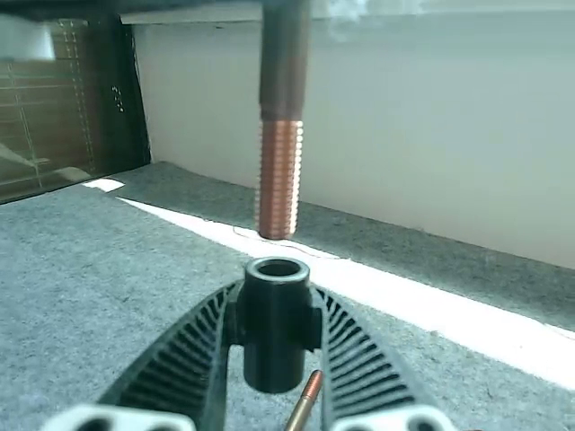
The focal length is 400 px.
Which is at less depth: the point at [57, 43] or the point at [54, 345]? the point at [54, 345]
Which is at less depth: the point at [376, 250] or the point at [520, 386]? the point at [520, 386]
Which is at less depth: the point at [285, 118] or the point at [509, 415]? the point at [285, 118]
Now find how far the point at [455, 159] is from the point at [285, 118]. 0.410 m
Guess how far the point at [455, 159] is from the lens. 0.451 m
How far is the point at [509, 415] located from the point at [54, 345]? 0.338 m
